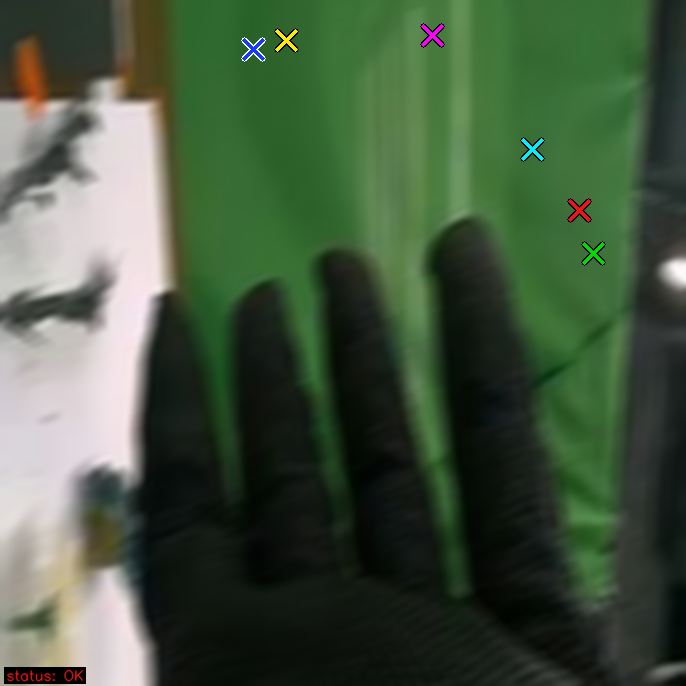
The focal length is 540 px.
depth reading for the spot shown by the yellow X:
4.4 feet.
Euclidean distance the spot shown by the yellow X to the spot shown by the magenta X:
1.2 feet.
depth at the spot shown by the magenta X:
4.5 feet.
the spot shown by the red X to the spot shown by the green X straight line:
0.3 feet.
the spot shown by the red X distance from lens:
4.7 feet.
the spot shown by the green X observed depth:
4.8 feet.
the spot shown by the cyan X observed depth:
4.6 feet.
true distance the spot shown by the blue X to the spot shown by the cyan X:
2.4 feet.
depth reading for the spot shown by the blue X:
4.4 feet.
